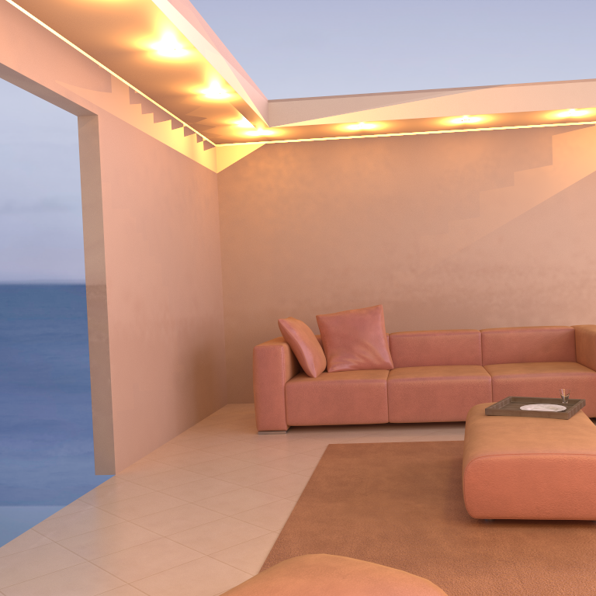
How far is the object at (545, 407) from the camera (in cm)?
367.4
